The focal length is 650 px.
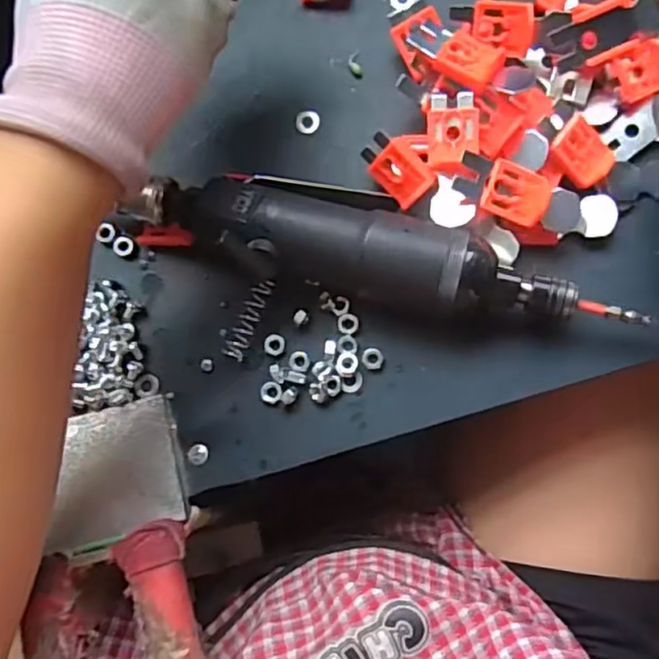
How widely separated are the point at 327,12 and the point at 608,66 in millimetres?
149

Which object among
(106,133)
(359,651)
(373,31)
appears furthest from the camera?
(373,31)

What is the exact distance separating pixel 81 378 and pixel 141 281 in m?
0.056

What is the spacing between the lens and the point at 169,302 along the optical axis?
0.342 meters

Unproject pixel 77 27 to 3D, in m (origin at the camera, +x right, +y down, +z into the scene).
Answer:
(-0.080, -0.098, 0.223)

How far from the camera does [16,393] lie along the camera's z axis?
0.265 m

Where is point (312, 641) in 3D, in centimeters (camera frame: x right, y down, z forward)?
(-0.6, 15.0, 31.4)

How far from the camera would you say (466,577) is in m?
0.365

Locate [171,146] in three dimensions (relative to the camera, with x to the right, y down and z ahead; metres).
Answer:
(-0.078, -0.093, 0.343)

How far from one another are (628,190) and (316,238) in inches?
6.23

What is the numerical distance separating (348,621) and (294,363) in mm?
125

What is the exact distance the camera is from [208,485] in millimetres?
330

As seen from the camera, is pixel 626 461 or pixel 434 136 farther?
pixel 626 461

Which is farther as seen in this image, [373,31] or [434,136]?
[373,31]

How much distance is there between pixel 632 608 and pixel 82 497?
33.4 cm

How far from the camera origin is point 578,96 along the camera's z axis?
31.3cm

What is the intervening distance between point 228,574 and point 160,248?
20.9cm

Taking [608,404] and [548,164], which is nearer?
[548,164]

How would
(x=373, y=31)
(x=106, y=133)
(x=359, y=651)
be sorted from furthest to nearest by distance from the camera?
(x=373, y=31), (x=359, y=651), (x=106, y=133)

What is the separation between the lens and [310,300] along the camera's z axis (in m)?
0.327

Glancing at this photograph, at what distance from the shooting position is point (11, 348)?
25.6cm

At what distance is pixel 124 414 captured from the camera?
33.6 cm

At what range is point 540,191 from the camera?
0.291 m
